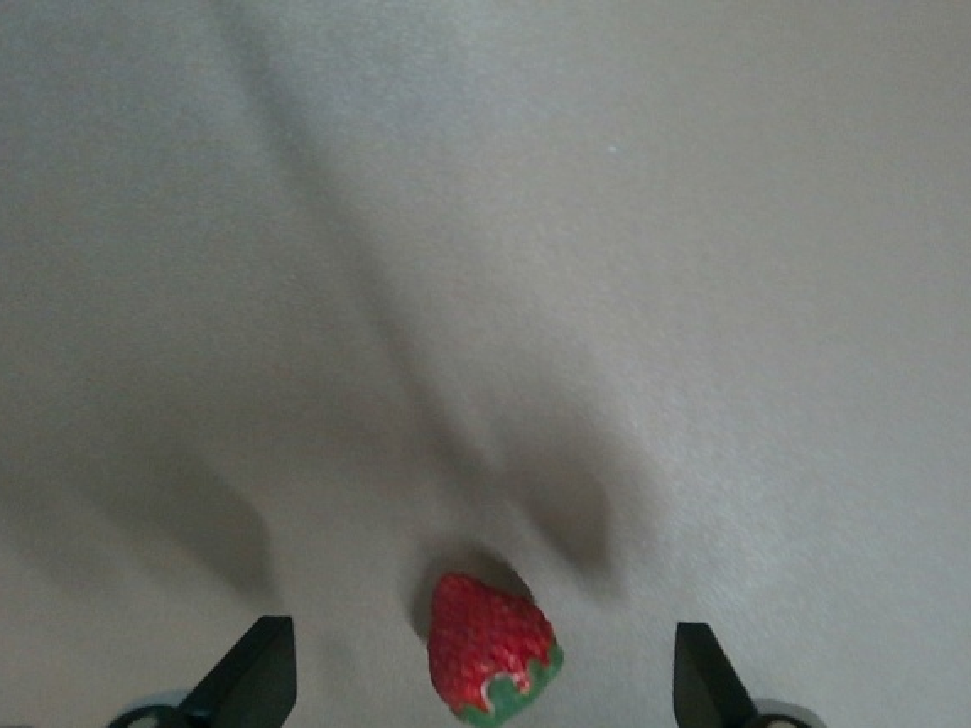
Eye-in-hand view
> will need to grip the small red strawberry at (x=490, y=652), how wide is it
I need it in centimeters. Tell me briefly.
Close to 3.5 centimetres.
